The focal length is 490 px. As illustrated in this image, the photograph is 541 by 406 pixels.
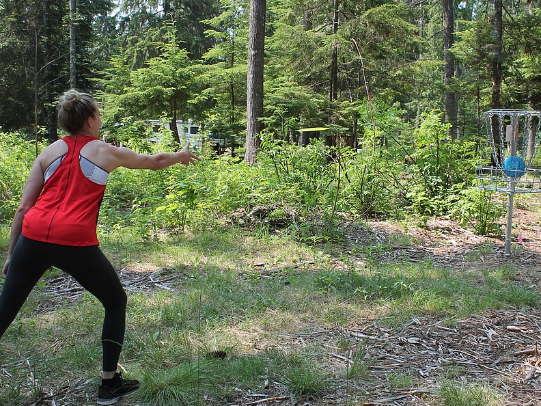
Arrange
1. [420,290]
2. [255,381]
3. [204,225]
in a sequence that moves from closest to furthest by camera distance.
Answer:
[255,381] < [420,290] < [204,225]

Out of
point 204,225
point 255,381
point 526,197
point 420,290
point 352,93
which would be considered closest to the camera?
point 255,381

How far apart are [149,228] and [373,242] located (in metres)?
3.02

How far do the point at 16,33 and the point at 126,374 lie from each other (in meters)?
18.3

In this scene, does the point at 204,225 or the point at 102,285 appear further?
the point at 204,225

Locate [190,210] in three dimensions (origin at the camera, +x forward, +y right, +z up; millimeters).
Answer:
(7047, -1127, -101)

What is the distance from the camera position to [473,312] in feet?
13.5

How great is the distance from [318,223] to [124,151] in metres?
4.25

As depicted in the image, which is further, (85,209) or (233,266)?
(233,266)

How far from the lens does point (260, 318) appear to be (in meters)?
3.99

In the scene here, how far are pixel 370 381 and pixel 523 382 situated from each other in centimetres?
94

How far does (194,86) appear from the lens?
14.5m

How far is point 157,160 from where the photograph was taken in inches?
105

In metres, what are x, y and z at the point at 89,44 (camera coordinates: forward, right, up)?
(20.55, -7.36, 6.49)

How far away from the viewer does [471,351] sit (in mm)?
3415

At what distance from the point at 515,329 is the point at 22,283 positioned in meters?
3.42

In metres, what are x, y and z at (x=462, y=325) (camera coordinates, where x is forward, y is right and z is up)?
(3.84, 1.51, -0.97)

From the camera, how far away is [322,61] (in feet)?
44.8

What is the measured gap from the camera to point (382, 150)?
8354 millimetres

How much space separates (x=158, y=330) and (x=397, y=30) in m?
11.5

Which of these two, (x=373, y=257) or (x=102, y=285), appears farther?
(x=373, y=257)

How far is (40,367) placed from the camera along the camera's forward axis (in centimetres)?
323

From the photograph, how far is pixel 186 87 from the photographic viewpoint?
47.5 feet
